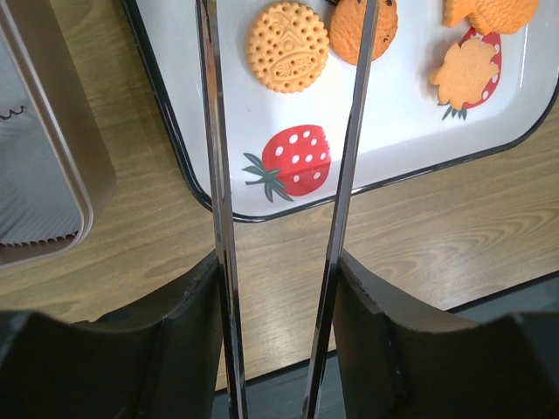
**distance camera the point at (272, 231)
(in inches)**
9.9 inches.

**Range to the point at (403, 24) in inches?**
8.2 inches.

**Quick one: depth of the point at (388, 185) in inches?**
9.4 inches.

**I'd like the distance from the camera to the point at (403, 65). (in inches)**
8.7 inches.

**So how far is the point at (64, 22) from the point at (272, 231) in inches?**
6.8 inches.

